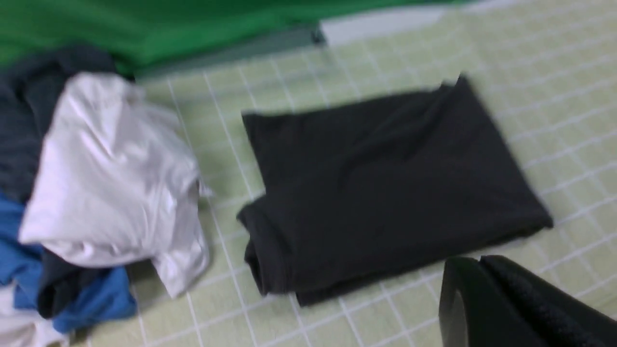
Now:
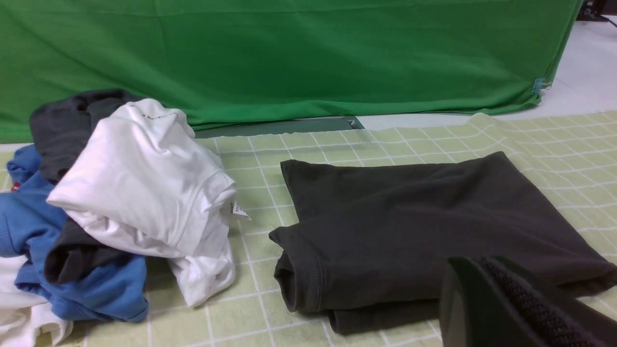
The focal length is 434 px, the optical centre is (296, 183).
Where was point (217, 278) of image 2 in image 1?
[193, 267]
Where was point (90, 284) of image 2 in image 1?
[82, 303]
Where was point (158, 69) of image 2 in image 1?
[89, 7]
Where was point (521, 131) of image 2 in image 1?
[493, 30]
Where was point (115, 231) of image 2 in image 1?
[91, 253]
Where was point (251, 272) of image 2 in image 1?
[224, 250]
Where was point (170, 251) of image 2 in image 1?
[146, 251]
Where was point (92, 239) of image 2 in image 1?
[73, 267]
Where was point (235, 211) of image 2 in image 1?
[201, 191]
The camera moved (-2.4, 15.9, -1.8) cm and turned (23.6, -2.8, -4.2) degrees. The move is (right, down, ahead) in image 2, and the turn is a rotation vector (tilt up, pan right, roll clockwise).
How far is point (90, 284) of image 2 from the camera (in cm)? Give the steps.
Same point in image 1: (82, 303)
Lens distortion: small
With the camera's turn undone = (82, 303) rotated by (-23.6, 2.8, 4.2) degrees = (46, 507)
Parallax in y = 507 - 284 = 223 px
Pixels from centre = 507 - 183 = 324 px
Depth = (focal length * move down - pixels from centre * move ahead) / parallax = (434 * 15.9 - 324 * (-1.8)) / 223 = (6900.6 - (-583.2)) / 223 = 7483.8 / 223 = 33.6 cm
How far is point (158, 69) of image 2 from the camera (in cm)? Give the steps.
Same point in image 1: (89, 7)
Lens distortion: small
With the camera's turn undone = (89, 7) rotated by (-23.6, 2.8, 4.2) degrees = (135, 184)
Parallax in y = 184 - 69 = 115 px
Pixels from centre = 184 - 183 = 1 px
Depth = (focal length * move down - pixels from centre * move ahead) / parallax = (434 * 15.9 - 1 * (-1.8)) / 115 = (6900.6 - (-1.8)) / 115 = 6902.4 / 115 = 60.0 cm
